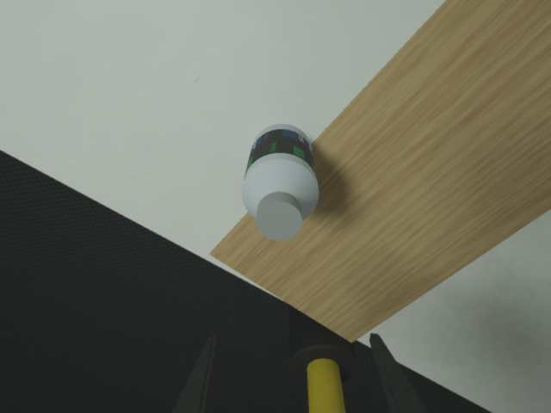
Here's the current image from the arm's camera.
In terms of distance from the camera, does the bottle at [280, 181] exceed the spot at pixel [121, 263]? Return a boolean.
False

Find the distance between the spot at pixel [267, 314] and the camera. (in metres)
1.440 metres

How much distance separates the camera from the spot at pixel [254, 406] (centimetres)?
179.4 centimetres

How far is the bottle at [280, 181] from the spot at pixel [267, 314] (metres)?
1.296 metres

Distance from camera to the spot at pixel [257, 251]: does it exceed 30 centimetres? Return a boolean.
True

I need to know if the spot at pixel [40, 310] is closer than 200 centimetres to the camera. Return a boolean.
True

